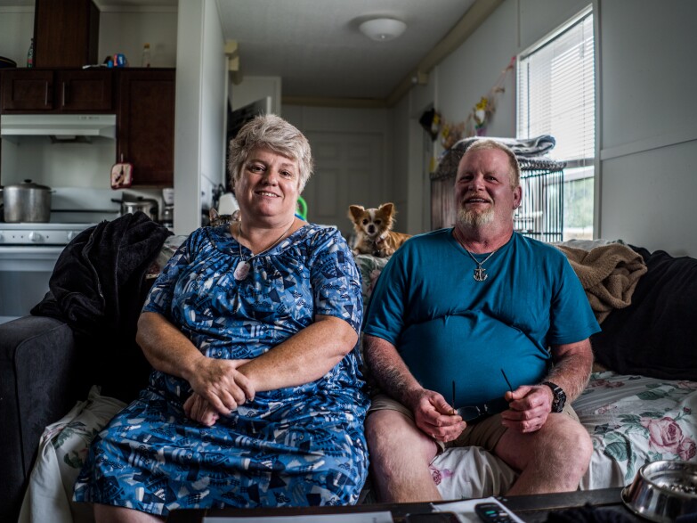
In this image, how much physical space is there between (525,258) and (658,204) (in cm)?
141

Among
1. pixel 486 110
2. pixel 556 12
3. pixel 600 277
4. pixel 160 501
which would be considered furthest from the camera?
pixel 486 110

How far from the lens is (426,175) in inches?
255

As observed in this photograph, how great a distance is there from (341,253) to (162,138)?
330cm

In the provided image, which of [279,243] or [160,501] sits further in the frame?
[279,243]

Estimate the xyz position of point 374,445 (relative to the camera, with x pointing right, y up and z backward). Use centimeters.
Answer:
(6, -43, -130)

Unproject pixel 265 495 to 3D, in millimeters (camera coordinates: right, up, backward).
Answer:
(-172, -485, -1151)

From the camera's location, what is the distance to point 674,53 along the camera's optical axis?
97.4 inches

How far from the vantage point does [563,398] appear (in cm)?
138

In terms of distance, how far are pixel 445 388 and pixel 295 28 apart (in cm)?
445

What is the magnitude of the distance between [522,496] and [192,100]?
12.5ft

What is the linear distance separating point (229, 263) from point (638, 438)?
113 centimetres

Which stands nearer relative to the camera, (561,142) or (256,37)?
(561,142)

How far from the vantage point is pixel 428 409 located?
1.30 meters

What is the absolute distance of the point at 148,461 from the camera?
1182mm

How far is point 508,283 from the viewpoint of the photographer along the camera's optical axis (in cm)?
156

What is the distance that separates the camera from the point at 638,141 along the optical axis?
2.71m

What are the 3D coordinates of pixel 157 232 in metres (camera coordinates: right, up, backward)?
(-0.68, 0.10, -1.96)

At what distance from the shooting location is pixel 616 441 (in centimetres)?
138

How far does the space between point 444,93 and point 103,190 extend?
336cm

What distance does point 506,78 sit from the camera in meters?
4.28

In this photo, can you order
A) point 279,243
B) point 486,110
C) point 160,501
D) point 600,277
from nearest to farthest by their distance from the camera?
point 160,501
point 279,243
point 600,277
point 486,110

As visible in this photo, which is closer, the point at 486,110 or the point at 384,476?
the point at 384,476
